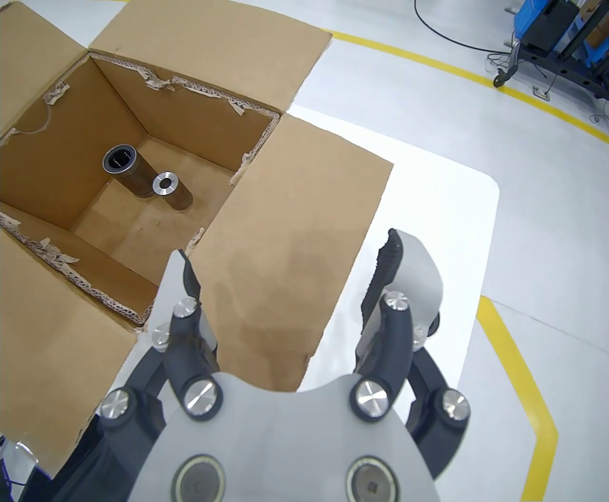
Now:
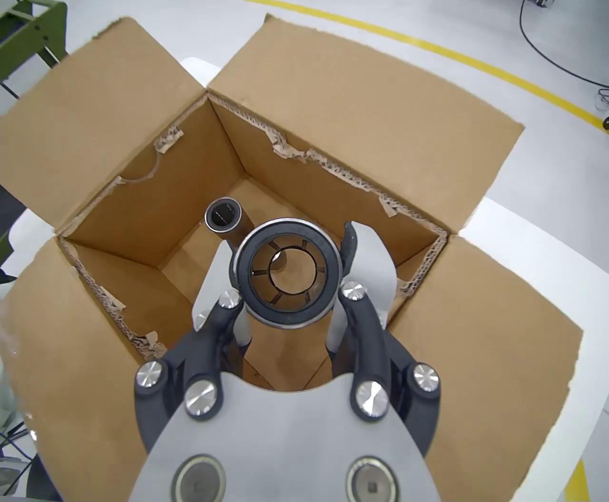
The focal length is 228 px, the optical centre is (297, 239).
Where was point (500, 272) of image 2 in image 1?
[318, 131]
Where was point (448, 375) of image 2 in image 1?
[281, 201]
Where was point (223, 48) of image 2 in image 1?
hidden
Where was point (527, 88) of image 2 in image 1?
[425, 62]
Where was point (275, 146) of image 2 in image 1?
[148, 82]
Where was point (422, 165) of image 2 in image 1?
[255, 69]
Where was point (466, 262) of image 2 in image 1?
[292, 128]
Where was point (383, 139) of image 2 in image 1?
[225, 57]
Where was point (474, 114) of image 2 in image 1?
[292, 30]
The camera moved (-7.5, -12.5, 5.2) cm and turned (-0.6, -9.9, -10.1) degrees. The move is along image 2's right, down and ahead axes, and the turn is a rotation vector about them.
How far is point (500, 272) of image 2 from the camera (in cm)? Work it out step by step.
Same point in image 1: (318, 131)
Lens distortion: too large to triangulate
Depth by eye: about 15.9 cm
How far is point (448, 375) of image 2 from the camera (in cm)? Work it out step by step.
Same point in image 1: (281, 201)
Lens distortion: too large to triangulate
Depth by eye: about 14.3 cm
